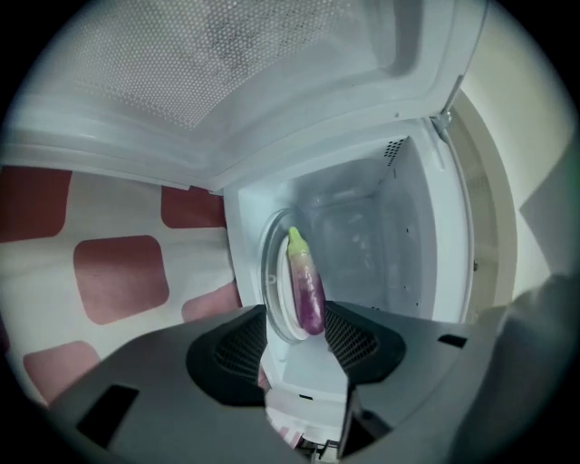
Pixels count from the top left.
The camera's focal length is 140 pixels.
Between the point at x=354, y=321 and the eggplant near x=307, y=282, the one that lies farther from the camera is the eggplant near x=307, y=282.
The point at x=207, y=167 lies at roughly ten centimetres from the camera.
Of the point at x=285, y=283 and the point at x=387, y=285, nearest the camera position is the point at x=285, y=283.
